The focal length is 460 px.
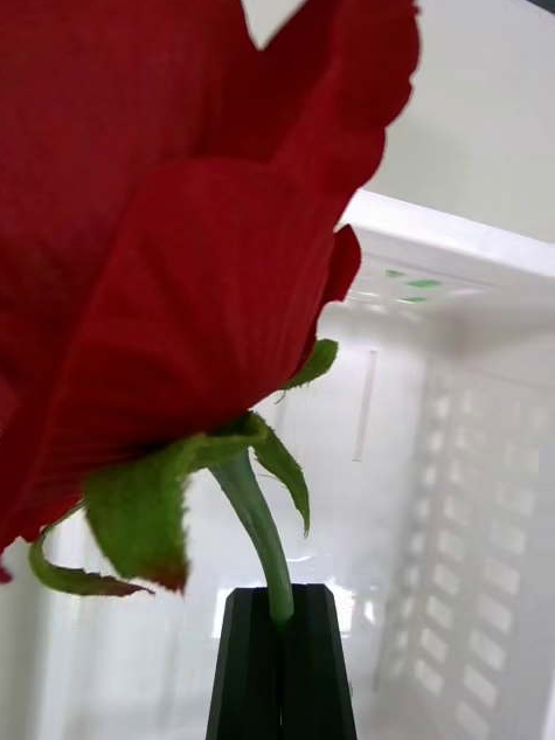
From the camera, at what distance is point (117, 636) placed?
26.7 cm

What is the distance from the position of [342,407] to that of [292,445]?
39 mm

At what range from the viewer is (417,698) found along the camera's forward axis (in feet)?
1.072

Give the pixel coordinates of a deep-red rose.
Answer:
(147, 230)

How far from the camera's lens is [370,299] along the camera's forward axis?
10.92 inches

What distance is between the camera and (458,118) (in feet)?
0.997

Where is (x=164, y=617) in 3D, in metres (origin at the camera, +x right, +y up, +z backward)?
(-0.069, -0.150, -0.275)

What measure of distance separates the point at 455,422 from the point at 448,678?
0.172 meters

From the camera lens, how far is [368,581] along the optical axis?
31.2 centimetres

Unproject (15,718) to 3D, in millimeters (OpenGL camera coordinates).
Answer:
(-148, -197, -255)

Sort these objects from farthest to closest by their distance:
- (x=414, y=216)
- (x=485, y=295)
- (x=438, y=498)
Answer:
(x=438, y=498), (x=485, y=295), (x=414, y=216)

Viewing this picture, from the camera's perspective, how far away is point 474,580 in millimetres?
295

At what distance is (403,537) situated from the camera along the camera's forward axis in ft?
1.032

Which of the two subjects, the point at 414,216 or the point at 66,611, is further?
the point at 66,611

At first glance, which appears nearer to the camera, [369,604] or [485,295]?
[485,295]

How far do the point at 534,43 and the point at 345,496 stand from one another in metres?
0.335

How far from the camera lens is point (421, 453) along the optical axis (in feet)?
1.005

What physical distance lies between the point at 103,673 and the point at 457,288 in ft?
0.976
